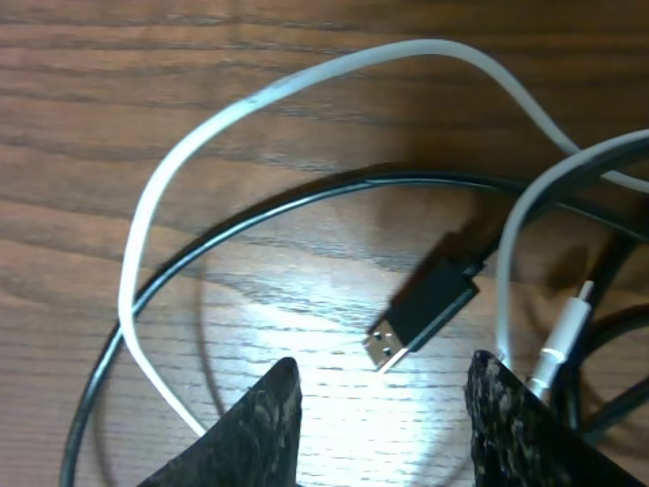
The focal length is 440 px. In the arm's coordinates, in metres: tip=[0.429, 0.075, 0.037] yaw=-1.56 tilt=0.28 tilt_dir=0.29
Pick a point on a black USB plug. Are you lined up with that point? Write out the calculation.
Black USB plug: pixel (419, 310)
Spot straight below the gripper: (385, 330)
Error right in the picture ≈ 0.010 m
Error up in the picture ≈ 0.008 m
Picture right, in the arm's axes = (cos(yaw), sin(yaw)) = (cos(-1.56), sin(-1.56)) = (0.011, -1.000)
Picture up, in the arm's axes = (-sin(yaw), cos(yaw)) = (1.000, 0.011)
Move = error right × picture right + error up × picture up = 0.010 × (0.011, -1.000) + 0.008 × (1.000, 0.011) = (0.008, -0.010) m
New position = tip + move = (0.429, 0.075) + (0.008, -0.010) = (0.437, 0.065) m
Length of the move = √(0.008² + (-0.010)²) = 0.013 m
Lined up (within 0.02 m)? 0.013 < 0.02, so yes
